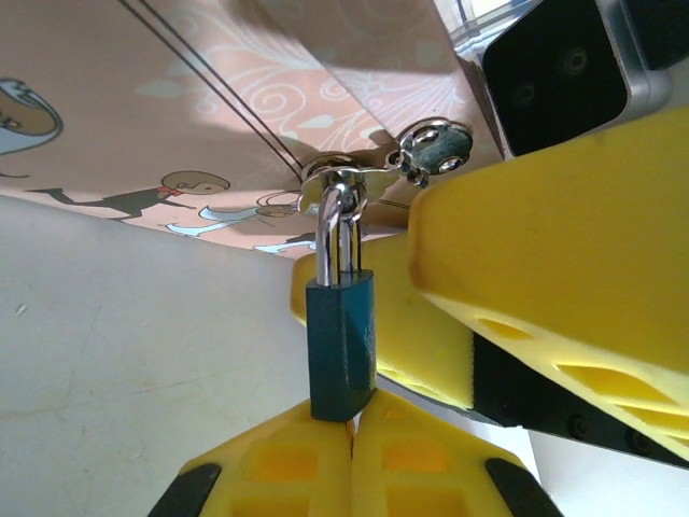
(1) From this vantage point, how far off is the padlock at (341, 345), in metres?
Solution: 0.076
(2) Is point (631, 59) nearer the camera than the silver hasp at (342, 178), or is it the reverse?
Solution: silver hasp at (342, 178)
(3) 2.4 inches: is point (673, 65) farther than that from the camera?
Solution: Yes.
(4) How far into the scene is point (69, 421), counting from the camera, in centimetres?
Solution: 8.1
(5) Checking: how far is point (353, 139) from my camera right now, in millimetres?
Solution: 72
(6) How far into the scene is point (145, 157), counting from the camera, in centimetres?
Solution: 6.9
